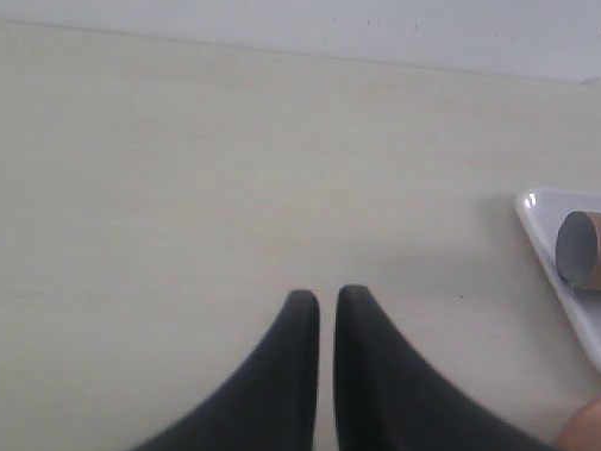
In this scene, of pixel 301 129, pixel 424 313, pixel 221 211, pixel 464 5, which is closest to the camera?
pixel 424 313

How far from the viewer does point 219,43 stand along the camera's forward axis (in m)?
0.653

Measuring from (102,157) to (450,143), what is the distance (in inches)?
11.67

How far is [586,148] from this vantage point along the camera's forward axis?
542mm

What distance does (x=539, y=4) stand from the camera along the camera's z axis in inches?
24.00

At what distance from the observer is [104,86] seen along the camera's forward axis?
54.9 centimetres

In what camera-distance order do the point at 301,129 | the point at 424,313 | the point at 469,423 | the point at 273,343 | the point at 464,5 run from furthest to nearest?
the point at 464,5
the point at 301,129
the point at 424,313
the point at 273,343
the point at 469,423

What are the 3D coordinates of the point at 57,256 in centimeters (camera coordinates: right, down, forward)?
(-14.8, 1.9, 36.8)

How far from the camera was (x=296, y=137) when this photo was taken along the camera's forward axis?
19.97 inches

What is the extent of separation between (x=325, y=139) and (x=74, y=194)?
0.684 ft

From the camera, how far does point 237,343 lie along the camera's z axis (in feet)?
1.072

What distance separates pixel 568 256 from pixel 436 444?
1.136 feet

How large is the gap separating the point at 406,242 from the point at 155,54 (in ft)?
1.193

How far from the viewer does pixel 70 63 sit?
0.578 m

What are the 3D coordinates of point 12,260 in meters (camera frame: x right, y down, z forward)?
(-0.171, 0.020, 0.362)

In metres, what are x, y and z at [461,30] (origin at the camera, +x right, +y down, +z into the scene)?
(0.177, -0.215, 0.632)

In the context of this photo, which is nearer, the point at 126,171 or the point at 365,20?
the point at 126,171

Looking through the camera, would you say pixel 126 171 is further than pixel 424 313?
Yes

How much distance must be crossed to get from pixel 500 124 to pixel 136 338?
15.97 inches

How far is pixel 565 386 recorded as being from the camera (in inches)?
12.69

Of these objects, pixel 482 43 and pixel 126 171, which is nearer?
pixel 126 171

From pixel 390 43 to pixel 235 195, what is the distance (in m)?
0.317

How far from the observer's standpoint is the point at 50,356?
0.311 m
